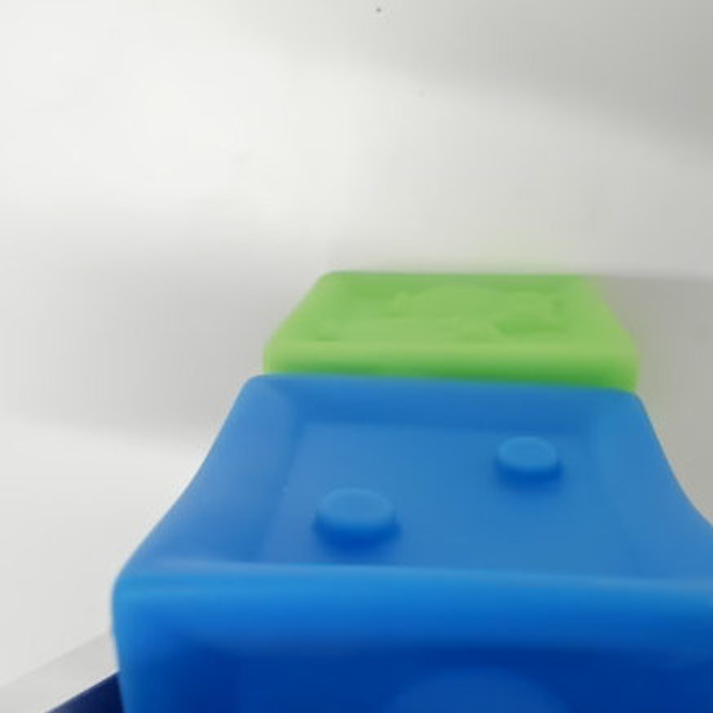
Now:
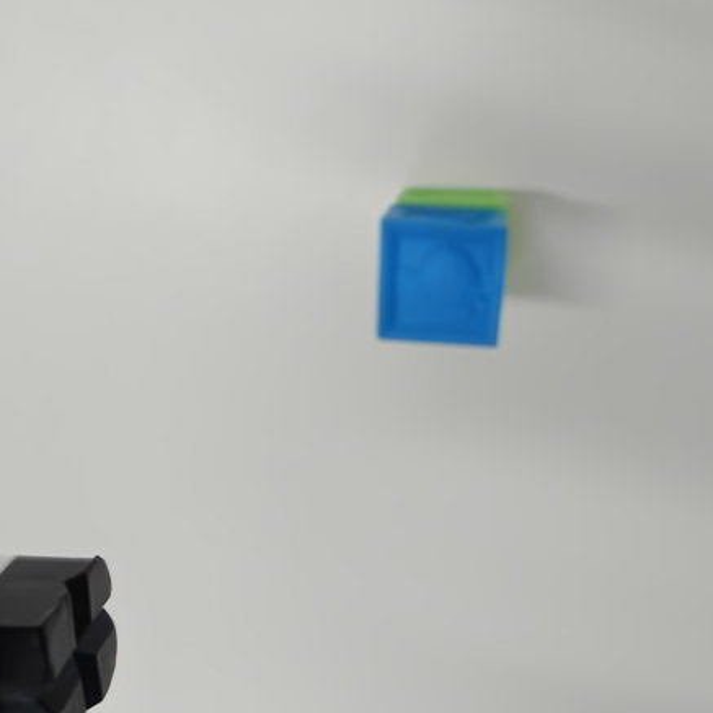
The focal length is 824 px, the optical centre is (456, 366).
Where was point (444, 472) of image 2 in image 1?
out of view
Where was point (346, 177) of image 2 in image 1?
[175, 240]
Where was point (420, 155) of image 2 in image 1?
[369, 183]
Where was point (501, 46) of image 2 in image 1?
out of view
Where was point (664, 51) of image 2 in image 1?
out of view
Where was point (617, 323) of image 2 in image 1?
out of view
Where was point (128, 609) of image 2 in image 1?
out of view
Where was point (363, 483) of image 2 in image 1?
out of view
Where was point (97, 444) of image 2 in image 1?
out of view
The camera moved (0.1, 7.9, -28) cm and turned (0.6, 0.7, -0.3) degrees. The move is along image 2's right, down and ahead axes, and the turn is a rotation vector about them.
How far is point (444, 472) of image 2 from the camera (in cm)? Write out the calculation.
In image 1: out of view, so can't triangulate
Depth ≈ 49.6 cm
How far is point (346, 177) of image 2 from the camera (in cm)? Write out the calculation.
In image 1: (175, 240)
Lens distortion: small
Corrected for the turn = (175, 240) rotated by (-0.6, -0.7, 0.3) degrees = (165, 247)
Shift in x = 165 - 346 = -181 px
Pixels from centre = 165 - 456 = -291 px
Depth = (focal length · move right - pixels from centre · move ahead) / shift = (824 · 0.1 - (-291) · (-28)) / (-181) = (82.4 - 8148) / (-181) = -8065.6 / (-181) = 44.6 cm
